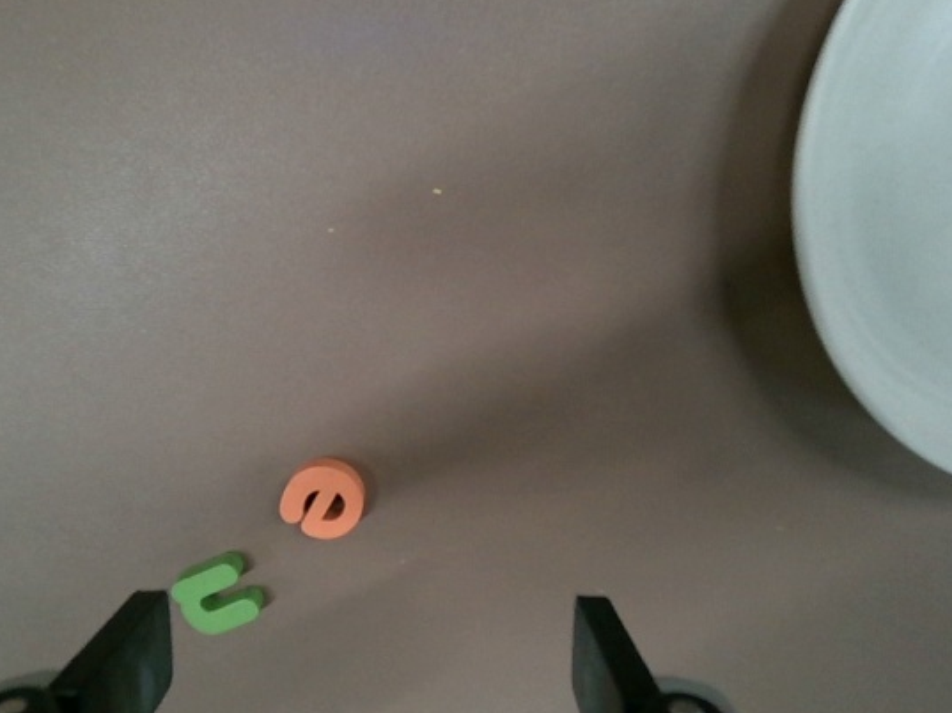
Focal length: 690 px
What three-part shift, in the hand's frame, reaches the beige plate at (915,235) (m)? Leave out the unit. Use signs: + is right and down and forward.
(+0.157, -0.092, +0.047)

